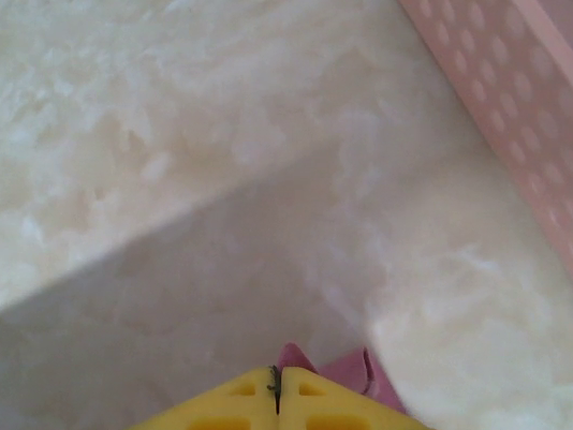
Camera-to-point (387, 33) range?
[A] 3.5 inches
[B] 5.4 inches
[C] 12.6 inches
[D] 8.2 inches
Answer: [D]
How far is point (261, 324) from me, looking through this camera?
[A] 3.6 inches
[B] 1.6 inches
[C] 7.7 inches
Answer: [C]
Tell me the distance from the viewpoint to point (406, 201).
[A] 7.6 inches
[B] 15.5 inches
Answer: [A]
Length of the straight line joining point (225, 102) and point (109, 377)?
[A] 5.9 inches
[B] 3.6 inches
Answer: [A]
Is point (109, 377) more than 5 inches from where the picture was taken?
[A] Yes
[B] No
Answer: [A]
